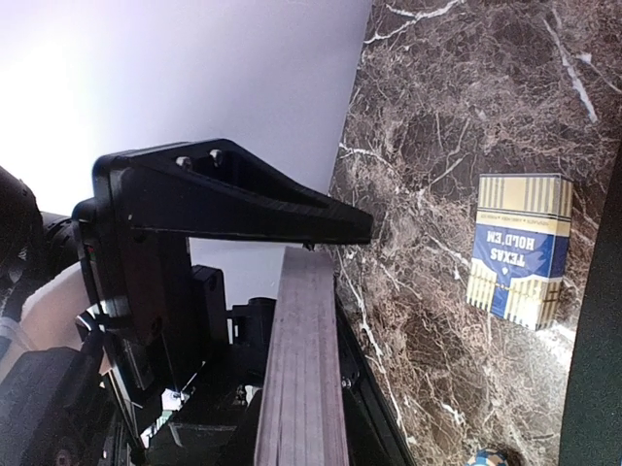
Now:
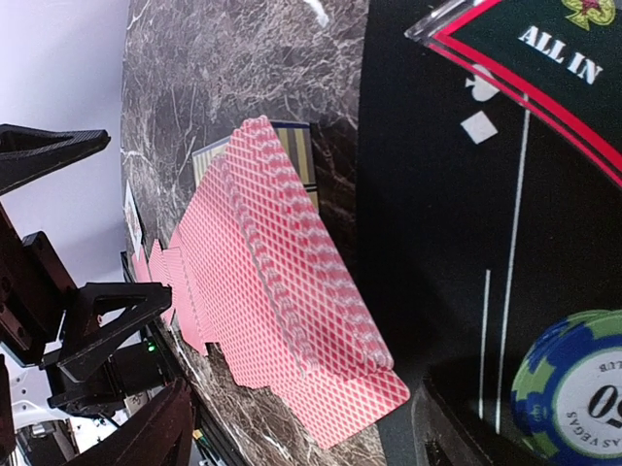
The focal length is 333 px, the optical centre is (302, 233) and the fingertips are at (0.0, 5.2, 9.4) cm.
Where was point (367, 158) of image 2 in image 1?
[609, 211]
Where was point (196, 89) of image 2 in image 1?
[470, 124]
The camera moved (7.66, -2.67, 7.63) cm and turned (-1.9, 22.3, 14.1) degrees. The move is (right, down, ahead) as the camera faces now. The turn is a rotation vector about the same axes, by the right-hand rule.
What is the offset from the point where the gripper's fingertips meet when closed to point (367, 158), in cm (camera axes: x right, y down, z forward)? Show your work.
In image 1: (609, 211)
Lens distortion: too large to triangulate
Depth ≈ 9.8 cm
Right of the camera = (x - centre x) · depth / focal length = (367 - 302) · 9.8 / 333 = 1.9 cm
Down from the camera = (y - centre y) · depth / focal length = (158 - 233) · 9.8 / 333 = -2.2 cm
From the fingertips = (right, down, depth) - fingertips = (1.9, -2.2, 9.8) - (0.0, 5.2, 9.4) = (1.9, -7.4, 0.4) cm
Between the fingers? no
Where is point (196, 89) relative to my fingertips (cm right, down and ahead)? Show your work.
In image 1: (470, 124)
Lens distortion: too large to triangulate
Depth ≈ 18.5 cm
Right of the camera ≈ -6.5 cm
Down from the camera ≈ -8.9 cm
From the fingertips = (right, down, depth) - fingertips = (-6.5, -8.9, 18.5) - (0.0, 5.2, 9.4) = (-6.5, -14.1, 9.1) cm
Between the fingers? no
